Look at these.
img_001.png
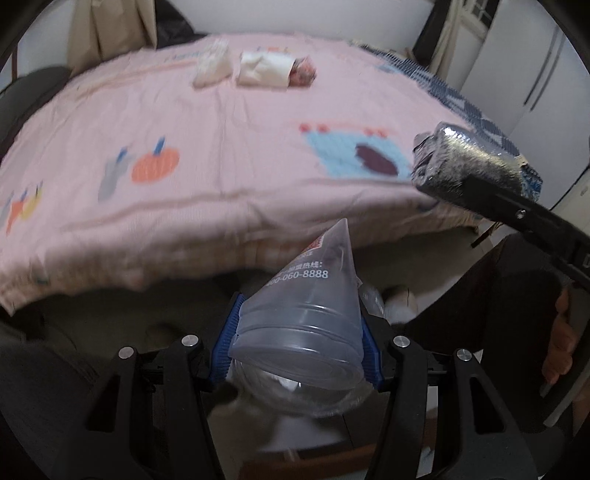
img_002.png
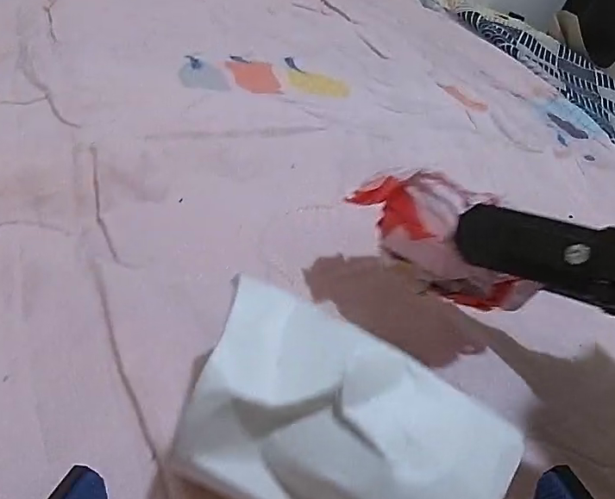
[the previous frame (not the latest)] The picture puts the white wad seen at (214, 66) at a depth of 233 millimeters.
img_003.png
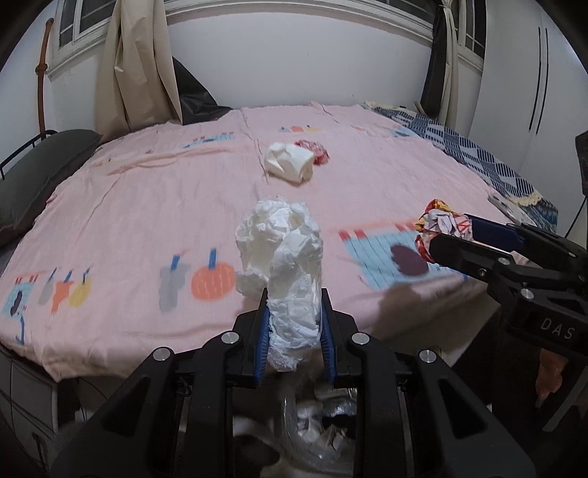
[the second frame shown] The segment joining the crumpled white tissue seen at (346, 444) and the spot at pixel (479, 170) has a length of 266 millimeters.
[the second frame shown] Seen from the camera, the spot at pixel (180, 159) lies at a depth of 239 millimeters.
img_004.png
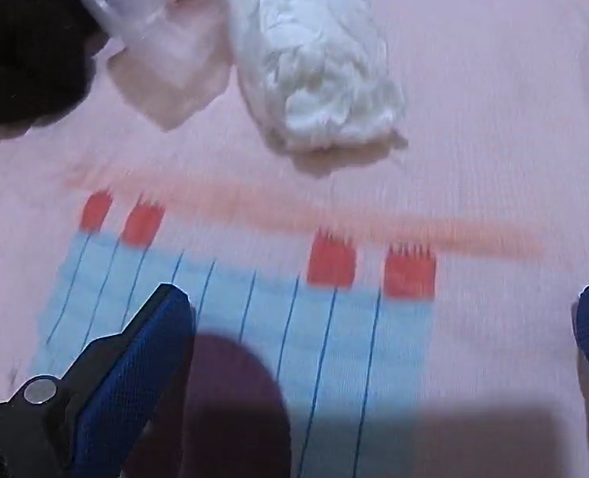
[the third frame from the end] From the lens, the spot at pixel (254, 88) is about 327 millimeters away.
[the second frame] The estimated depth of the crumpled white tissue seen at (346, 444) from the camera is 103 millimeters.
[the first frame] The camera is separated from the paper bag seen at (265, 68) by 240 millimeters.
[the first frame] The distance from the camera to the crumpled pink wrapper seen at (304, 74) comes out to 260 millimeters.
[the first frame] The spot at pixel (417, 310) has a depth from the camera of 519 millimeters.
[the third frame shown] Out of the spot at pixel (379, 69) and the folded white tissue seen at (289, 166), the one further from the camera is the spot at pixel (379, 69).
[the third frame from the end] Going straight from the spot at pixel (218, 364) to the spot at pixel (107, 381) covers 56 millimeters.
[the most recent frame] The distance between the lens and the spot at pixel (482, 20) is 158 millimeters.
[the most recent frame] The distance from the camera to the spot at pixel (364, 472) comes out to 106 millimeters.
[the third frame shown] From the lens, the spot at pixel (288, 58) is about 753 millimeters away.
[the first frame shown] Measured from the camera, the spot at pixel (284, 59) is 240 millimeters away.
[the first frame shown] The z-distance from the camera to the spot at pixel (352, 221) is 181 millimeters.
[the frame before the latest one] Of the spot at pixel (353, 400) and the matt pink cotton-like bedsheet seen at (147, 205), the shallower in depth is the matt pink cotton-like bedsheet seen at (147, 205).
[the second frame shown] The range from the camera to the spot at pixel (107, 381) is 144 millimeters.
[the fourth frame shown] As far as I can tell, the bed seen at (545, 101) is 138 millimeters from the camera.
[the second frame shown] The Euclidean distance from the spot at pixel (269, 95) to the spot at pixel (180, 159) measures 107 millimeters.
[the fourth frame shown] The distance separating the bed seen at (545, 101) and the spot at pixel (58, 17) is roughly 182 millimeters.
